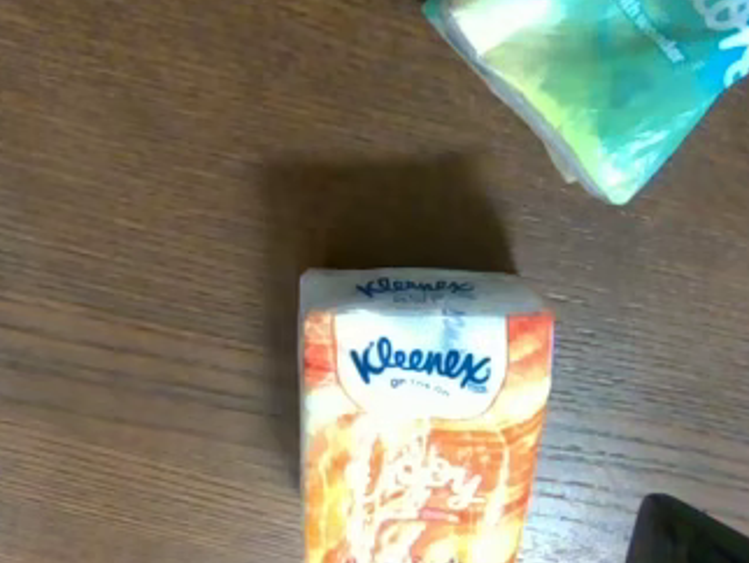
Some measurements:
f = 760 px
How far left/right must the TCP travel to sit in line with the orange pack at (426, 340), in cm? 3 cm right
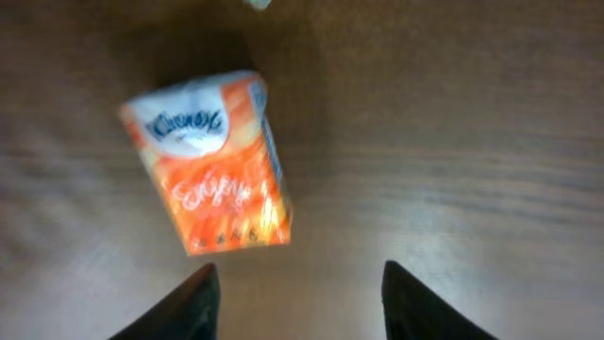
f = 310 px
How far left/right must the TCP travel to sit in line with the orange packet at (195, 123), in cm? 4 cm left
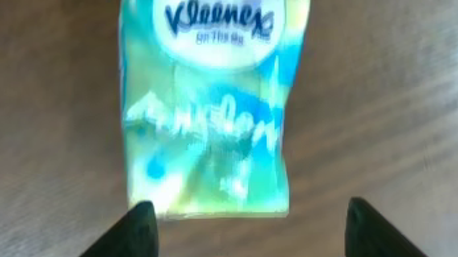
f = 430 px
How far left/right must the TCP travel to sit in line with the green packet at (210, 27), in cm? 1 cm left
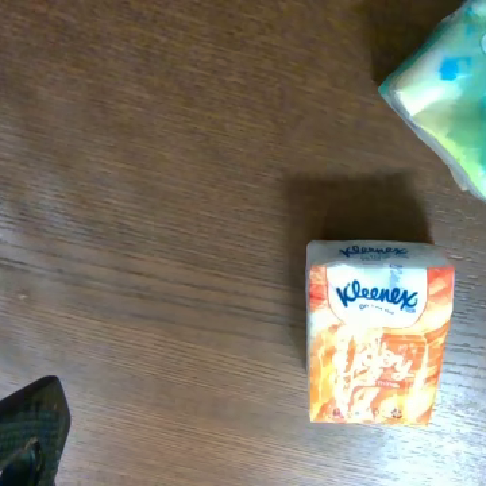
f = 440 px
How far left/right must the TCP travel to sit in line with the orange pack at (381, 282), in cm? 3 cm right
